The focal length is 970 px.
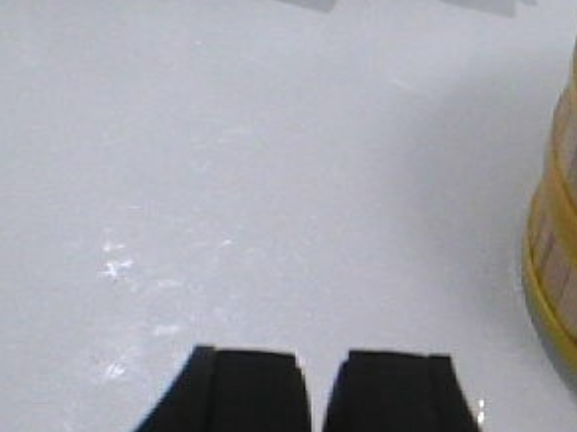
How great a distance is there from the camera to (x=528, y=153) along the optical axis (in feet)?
1.772

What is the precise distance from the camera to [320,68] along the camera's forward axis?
58.6 cm

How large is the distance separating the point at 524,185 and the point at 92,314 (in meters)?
0.237

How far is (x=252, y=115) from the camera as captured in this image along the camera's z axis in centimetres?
55.7

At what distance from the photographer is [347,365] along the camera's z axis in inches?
4.44

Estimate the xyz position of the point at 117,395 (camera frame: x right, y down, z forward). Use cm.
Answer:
(-7.5, 7.9, 43.3)

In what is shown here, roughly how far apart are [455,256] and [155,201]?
158 millimetres

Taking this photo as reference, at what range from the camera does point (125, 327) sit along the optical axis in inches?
17.99

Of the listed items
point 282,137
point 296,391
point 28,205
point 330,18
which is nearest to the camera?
point 296,391

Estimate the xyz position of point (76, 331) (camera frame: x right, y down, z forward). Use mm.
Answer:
(-98, 54, 455)

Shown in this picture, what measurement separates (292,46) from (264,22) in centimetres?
2.9

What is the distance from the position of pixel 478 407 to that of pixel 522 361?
34mm

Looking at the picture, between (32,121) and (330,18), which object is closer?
(32,121)

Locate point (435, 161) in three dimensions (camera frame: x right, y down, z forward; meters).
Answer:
(0.081, -0.030, 0.534)

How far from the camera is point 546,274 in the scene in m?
0.445

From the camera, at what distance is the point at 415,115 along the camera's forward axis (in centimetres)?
56.0

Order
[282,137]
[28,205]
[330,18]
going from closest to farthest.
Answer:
[28,205] < [282,137] < [330,18]

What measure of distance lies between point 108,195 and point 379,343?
165 mm

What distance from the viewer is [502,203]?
0.515 meters

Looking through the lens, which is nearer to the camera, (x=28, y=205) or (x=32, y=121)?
(x=28, y=205)

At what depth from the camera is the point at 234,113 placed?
557 millimetres

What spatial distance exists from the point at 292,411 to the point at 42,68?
1.681ft

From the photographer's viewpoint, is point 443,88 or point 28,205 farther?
point 443,88
